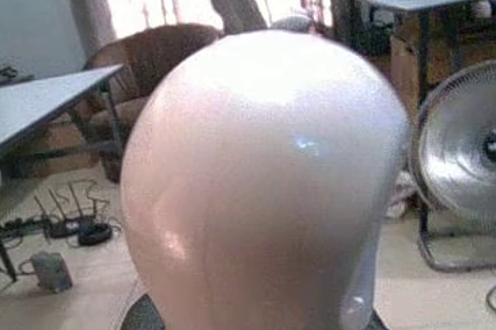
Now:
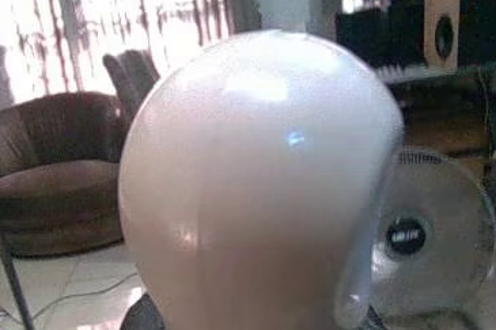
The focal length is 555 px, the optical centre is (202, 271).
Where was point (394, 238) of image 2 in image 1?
[491, 147]
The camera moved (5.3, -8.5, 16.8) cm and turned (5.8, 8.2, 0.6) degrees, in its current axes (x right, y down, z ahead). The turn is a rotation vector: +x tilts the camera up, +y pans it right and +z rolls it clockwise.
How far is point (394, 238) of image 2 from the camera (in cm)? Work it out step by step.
In image 1: (491, 147)
Lens distortion: small
With the camera's turn undone = (491, 147) rotated by (-5.8, -8.2, -0.6) degrees = (392, 208)
Shift in y = 208 - 238 = -30 px
Pixels from centre = 208 - 271 = -63 px
Depth = (focal length * move down - pixels from centre * move ahead) / shift = (555 * (-8.5) - (-63) * 16.8) / (-30) = (-4717.5 - (-1058.4)) / (-30) = -3659.1 / (-30) = 122.0 cm
